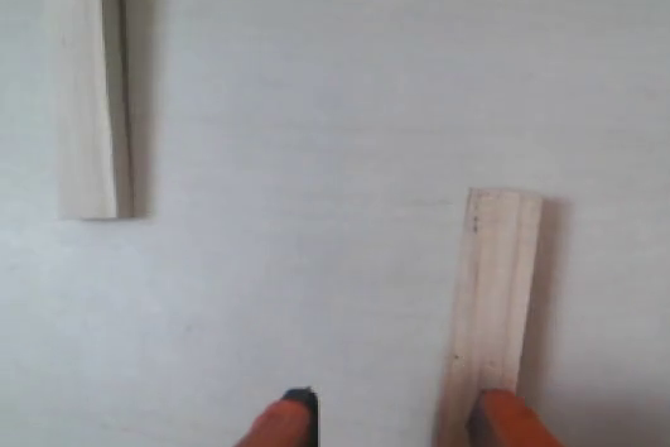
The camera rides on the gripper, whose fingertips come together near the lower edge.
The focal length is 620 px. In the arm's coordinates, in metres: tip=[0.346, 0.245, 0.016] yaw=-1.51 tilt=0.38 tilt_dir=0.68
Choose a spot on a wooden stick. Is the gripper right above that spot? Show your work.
Wooden stick: at (85, 18)
Spot straight below the gripper: (425, 396)
Error right in the picture ≈ -0.091 m
Error up in the picture ≈ 0.093 m
Picture right, in the arm's axes = (cos(yaw), sin(yaw)) = (cos(-1.51), sin(-1.51)) = (0.061, -0.998)
Picture up, in the arm's axes = (-sin(yaw), cos(yaw)) = (0.998, 0.061)
Move = error right * picture right + error up * picture up = -0.091 * (0.061, -0.998) + 0.093 * (0.998, 0.061) = (0.087, 0.096) m
Goal = tip + move = (0.346, 0.245) + (0.087, 0.096) = (0.433, 0.341) m
Length of the move = sqrt(0.087^2 + 0.096^2) = 0.130 m
Lined up (within 0.02 m)? 0.130 >= 0.02, so no
